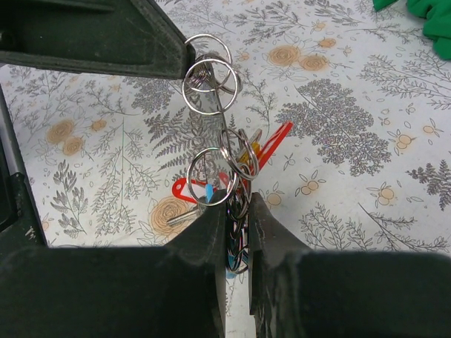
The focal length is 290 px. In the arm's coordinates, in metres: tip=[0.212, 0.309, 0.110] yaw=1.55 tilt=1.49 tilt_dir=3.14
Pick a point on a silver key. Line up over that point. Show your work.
Silver key: pixel (170, 222)
Going straight down, the gripper lands at: (238, 199)
Gap right in the image ≈ -0.086 m
Gap up in the image ≈ 0.036 m (as if seen from straight overhead; perspective puts the point's pixel below the landing spot)
Image right, in the arm's axes = (cos(yaw), sin(yaw)) = (cos(1.55), sin(1.55)) = (0.021, 1.000)
Image up, in the arm's axes = (-sin(yaw), cos(yaw)) = (-1.000, 0.021)
Move = gap right * image right + gap up * image up = -0.086 * (0.021, 1.000) + 0.036 * (-1.000, 0.021) = (-0.038, -0.085) m
New position = tip + move = (0.212, 0.309) + (-0.038, -0.085) = (0.174, 0.224) m
Length of the move = sqrt((-0.038)^2 + (-0.085)^2) = 0.093 m
Lined up to begin with (within 0.02 m)? 0.093 >= 0.02, so no
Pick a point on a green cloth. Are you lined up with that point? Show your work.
Green cloth: pixel (446, 4)
Going straight down, the gripper lands at: (238, 199)
Gap right in the image ≈ 0.201 m
Gap up in the image ≈ 0.228 m
Image right, in the arm's axes = (cos(yaw), sin(yaw)) = (cos(1.55), sin(1.55)) = (0.021, 1.000)
Image up, in the arm's axes = (-sin(yaw), cos(yaw)) = (-1.000, 0.021)
Move = gap right * image right + gap up * image up = 0.201 * (0.021, 1.000) + 0.228 * (-1.000, 0.021) = (-0.224, 0.206) m
New position = tip + move = (0.212, 0.309) + (-0.224, 0.206) = (-0.012, 0.515) m
Length of the move = sqrt((-0.224)^2 + 0.206^2) = 0.304 m
Lined up (within 0.02 m)? 0.304 >= 0.02, so no
